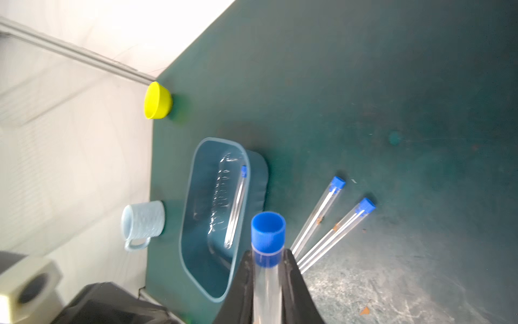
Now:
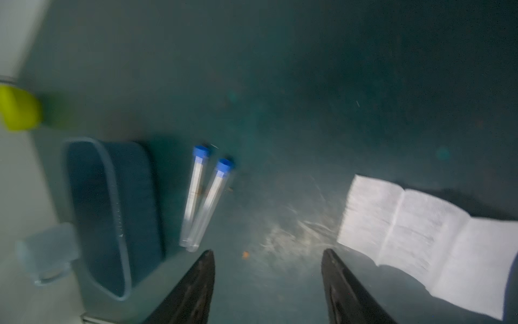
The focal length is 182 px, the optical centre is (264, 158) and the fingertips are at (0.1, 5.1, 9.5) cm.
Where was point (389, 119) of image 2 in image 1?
out of view
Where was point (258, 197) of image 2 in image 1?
[404, 252]
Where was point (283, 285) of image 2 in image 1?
out of view
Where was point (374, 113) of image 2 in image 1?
out of view
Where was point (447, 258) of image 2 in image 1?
out of view
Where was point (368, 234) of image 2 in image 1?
out of view
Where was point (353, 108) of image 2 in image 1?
out of view
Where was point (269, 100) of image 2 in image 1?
[452, 152]
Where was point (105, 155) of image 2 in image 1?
[247, 162]
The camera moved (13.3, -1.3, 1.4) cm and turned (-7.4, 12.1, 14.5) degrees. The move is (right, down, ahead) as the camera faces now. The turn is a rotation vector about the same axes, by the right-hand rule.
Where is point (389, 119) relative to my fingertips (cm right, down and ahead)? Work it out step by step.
Match in image 1: out of view, so can't triangulate
Depth ≈ 15.7 cm
Right of the camera ≈ 10.8 cm
Down from the camera ≈ -3.1 cm
Offset = (right, down, depth) - fingertips = (10.8, -3.1, 15.7) - (0.1, 5.1, 9.5) = (10.7, -8.2, 6.2) cm
If I closed now, would that point be between the fingertips? no
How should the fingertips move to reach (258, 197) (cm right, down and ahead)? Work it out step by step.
Match in image 1: (404, 252)
Lens distortion: small
Corrected for the turn = (404, 252) rotated by (7.4, -12.1, -14.5) degrees = (359, 188)
Disparity in x = 359 - 258 = 101 px
Pixels from centre = 359 - 264 = 95 px
Depth = (focal length × move right - pixels from centre × move ahead) / disparity = (182 × 13.3 - 95 × 1.4) / 101 = (2420.6 - 133) / 101 = 2287.6 / 101 = 22.6 cm
Right of the camera ≈ -0.6 cm
Down from the camera ≈ 4.5 cm
Offset = (right, down, depth) - fingertips = (-0.6, 4.5, 22.6) - (0.1, 5.1, 9.5) = (-0.7, -0.6, 13.1) cm
If I closed now, would that point be between the fingertips? no
